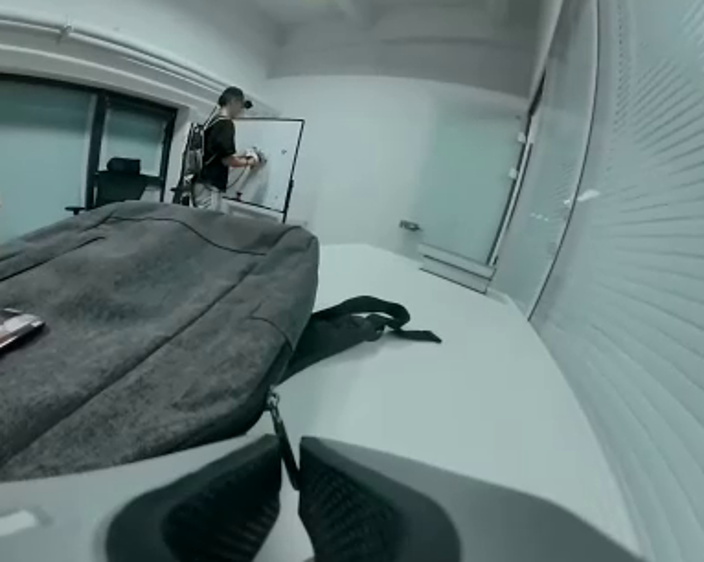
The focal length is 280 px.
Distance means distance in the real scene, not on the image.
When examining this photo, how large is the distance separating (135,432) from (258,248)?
0.214 meters

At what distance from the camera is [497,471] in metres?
0.171

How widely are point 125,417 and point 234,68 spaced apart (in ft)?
12.935

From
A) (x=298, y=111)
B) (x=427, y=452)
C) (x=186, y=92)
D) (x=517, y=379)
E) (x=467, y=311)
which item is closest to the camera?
(x=427, y=452)

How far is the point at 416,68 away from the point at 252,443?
341.5cm

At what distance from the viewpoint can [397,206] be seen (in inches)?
111.53

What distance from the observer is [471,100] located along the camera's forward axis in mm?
2415

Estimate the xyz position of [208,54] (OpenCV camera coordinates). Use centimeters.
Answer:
(-145.0, -257.9, 235.3)

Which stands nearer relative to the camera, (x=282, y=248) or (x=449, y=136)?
(x=282, y=248)

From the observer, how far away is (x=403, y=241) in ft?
9.410

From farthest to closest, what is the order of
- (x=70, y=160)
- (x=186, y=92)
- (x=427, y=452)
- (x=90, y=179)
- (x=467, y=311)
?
(x=186, y=92), (x=90, y=179), (x=70, y=160), (x=467, y=311), (x=427, y=452)

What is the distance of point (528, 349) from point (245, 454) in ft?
1.708

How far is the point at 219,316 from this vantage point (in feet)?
0.537

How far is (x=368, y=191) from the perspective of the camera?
292.6cm

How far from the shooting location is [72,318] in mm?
128

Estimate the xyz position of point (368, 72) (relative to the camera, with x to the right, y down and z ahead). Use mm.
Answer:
(264, -2288, 2731)

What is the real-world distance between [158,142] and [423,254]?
337.4 centimetres

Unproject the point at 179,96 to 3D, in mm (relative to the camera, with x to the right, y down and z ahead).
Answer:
(-1747, -2046, 2324)

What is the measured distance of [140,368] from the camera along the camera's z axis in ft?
0.350

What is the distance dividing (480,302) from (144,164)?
11.616ft

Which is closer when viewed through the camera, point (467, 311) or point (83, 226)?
point (83, 226)

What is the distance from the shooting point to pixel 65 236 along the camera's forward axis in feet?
0.666

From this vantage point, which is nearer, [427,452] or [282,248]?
[427,452]
